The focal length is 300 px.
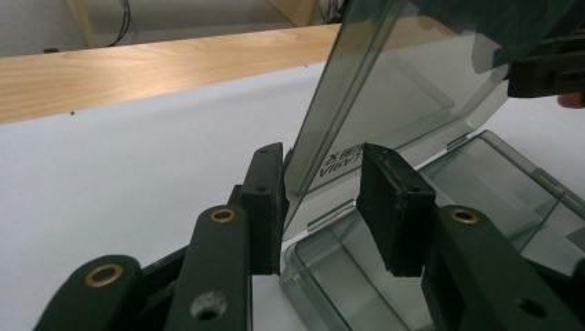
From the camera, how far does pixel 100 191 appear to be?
166 mm

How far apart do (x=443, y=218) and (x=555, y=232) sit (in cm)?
16.0

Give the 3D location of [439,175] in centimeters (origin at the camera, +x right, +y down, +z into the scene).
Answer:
(10.8, 0.7, 22.0)

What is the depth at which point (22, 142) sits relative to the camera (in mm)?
173

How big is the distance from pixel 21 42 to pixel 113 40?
0.346 m

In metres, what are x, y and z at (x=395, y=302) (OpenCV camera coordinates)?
(0.056, 0.075, 0.164)

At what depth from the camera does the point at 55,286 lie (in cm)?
13.3

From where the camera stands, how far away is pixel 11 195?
15.3 cm

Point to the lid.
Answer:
[415, 90]

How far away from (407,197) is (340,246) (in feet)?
0.363

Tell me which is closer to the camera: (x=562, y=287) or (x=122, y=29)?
(x=562, y=287)

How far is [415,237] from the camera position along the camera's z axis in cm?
7.8

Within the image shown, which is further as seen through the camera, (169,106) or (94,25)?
(94,25)

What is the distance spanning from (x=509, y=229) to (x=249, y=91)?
214 millimetres

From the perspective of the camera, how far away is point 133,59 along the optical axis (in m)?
0.275

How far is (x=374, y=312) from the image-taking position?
16.0 cm

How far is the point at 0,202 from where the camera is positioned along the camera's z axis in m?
0.150

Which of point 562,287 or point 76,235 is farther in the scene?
point 76,235
